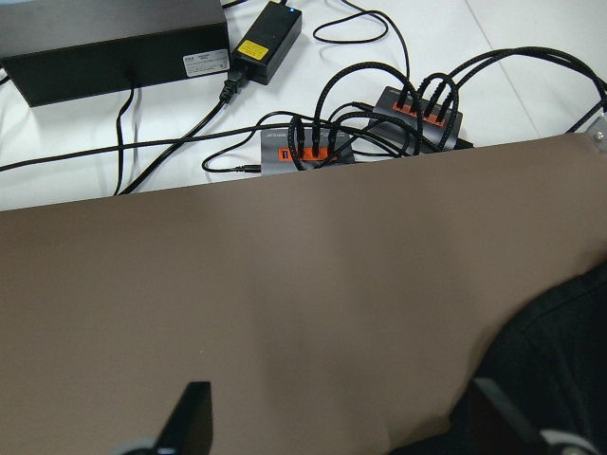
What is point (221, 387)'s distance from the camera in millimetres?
288

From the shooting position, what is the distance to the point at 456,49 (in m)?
0.575

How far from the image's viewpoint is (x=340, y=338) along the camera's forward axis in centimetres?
31.1

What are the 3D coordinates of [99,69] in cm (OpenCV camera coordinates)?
(-20.5, -16.1, 44.2)

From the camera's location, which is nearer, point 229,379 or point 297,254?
point 229,379

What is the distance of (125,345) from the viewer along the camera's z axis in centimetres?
29.5

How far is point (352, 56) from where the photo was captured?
557mm

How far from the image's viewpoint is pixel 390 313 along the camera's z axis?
12.76 inches

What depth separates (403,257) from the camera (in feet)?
1.141

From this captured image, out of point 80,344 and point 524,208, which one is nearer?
point 80,344

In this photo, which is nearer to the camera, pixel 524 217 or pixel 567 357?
pixel 567 357

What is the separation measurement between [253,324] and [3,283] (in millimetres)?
179

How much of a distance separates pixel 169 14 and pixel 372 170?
261 millimetres

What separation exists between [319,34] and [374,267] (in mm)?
358

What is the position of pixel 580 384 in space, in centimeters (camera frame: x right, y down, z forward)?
(19.5, 10.9, 30.8)

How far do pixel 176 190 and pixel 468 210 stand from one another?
0.795 ft

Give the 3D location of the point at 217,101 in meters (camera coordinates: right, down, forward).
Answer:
(-0.092, -0.138, 0.475)

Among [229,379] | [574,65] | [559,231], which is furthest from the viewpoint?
[574,65]

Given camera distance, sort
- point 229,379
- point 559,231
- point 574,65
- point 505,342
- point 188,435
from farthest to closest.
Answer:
point 574,65 → point 559,231 → point 505,342 → point 229,379 → point 188,435

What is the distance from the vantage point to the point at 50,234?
1.079 ft

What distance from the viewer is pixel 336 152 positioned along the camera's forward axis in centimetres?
42.1

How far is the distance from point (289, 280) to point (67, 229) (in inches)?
6.73

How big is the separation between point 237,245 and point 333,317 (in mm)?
90
